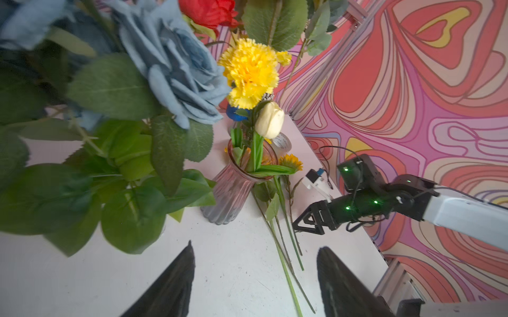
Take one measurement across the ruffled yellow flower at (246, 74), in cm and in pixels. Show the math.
True span ≈ 6.9 cm
Edges: (230, 104), (264, 44)
Apparent span = √((264 - 230)² + (104 - 44)²) = 69 px
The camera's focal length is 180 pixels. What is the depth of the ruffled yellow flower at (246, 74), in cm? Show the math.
Distance = focal length · true span / apparent span = 180 · 6.9 / 69 = 18.0 cm
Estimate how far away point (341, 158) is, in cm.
79.1
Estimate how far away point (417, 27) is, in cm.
56.3
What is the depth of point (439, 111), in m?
0.541
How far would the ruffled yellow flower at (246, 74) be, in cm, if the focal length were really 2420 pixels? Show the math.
Distance = focal length · true span / apparent span = 2420 · 6.9 / 69 = 242.0 cm
